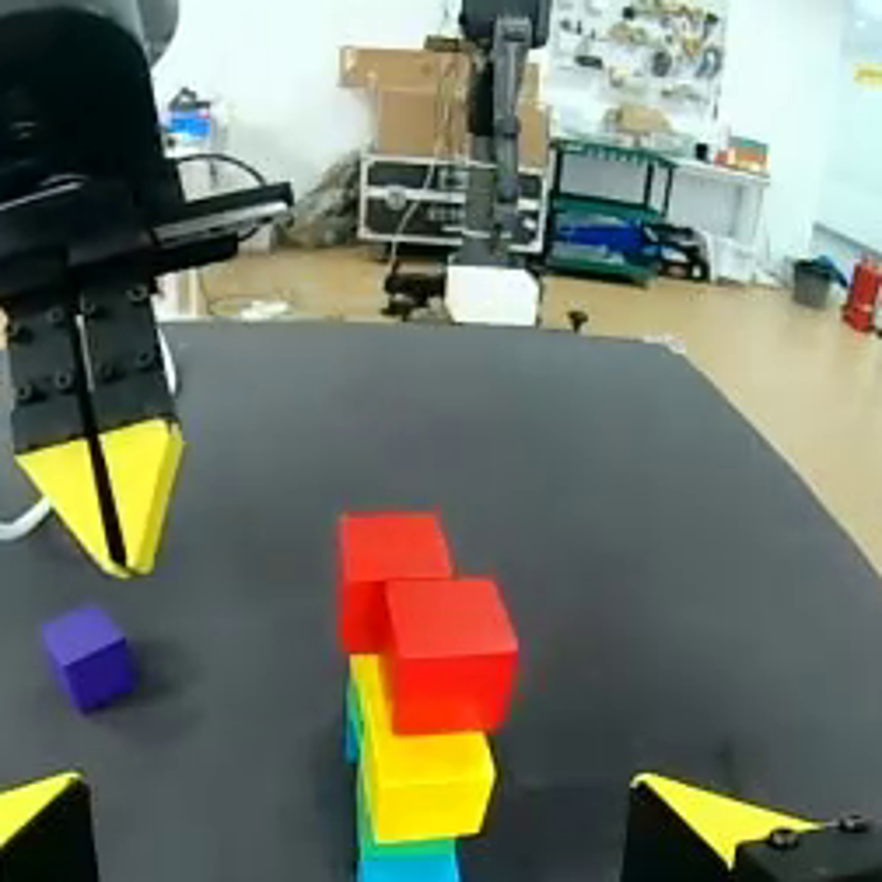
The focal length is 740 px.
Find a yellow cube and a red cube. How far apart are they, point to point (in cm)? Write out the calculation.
Yellow cube: at (428, 782), depth ≈ 18.2 cm
Red cube: at (453, 649), depth ≈ 17.9 cm
Difference across the image ≈ 3.6 cm
Depth difference = 18.2 - 17.9 = 0.3 cm
Distance = sqrt(difference across the image^2 + depth difference^2) = sqrt(3.6^2 + 0.3^2) = 3.6 cm
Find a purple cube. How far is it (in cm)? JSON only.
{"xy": [89, 649], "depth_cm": 28.9}
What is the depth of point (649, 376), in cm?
64.3
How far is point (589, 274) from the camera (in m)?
3.736
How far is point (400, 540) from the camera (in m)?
0.217
